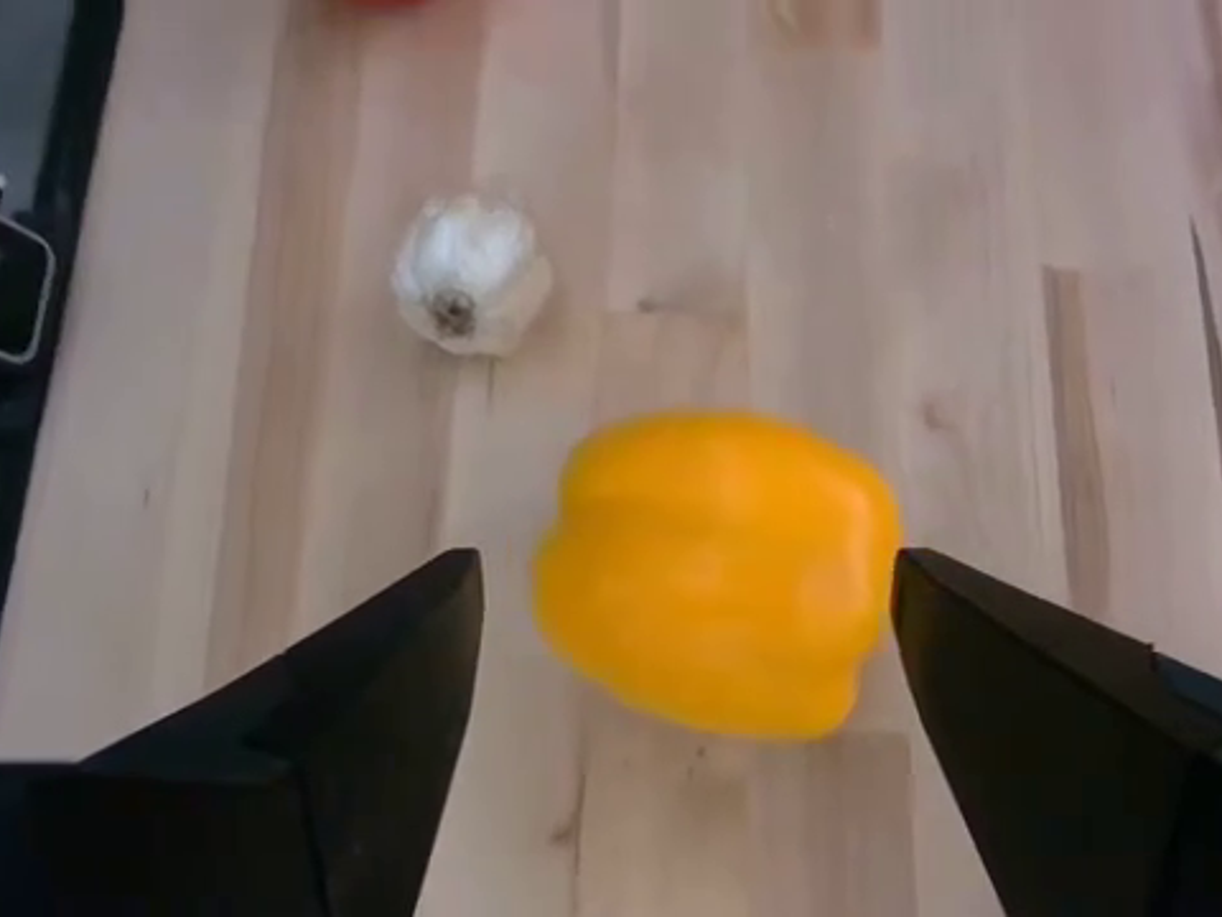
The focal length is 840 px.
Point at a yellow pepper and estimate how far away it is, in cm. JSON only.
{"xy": [709, 574], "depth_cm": 17.0}
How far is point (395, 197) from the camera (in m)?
0.276
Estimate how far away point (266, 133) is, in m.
0.287
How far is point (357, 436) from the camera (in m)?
0.258
